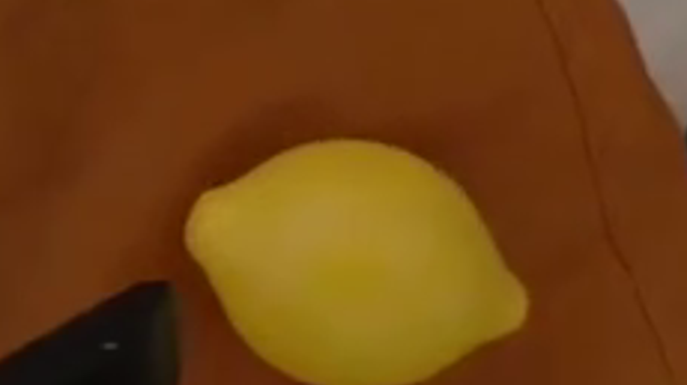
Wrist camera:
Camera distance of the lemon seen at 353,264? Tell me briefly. Approximately 15.9 cm.
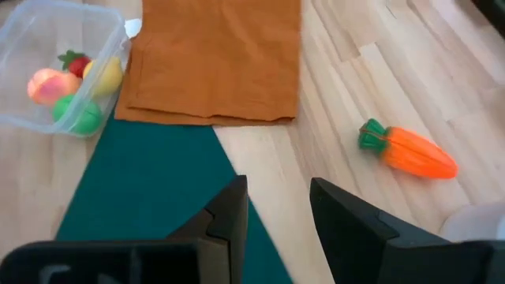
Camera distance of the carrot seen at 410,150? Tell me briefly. Approximately 23.9 cm.
